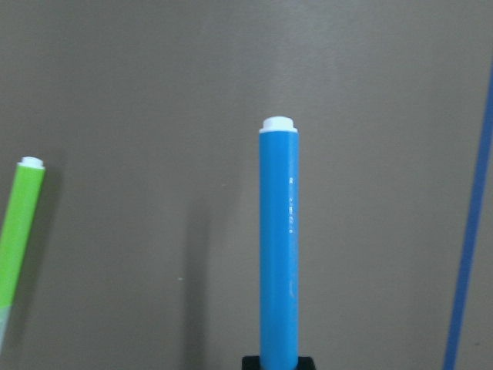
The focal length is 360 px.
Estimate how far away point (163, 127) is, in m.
0.252
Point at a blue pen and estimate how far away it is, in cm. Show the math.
Pixel: (278, 134)
Edges: (260, 243), (297, 243)
Apparent size = 297 - 260 = 37 px
Physical size ≈ 1.5 cm
Depth = focal length · physical size / apparent size = 360 · 1.5 / 37 = 14.6 cm
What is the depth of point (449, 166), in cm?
27.3
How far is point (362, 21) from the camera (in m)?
0.266
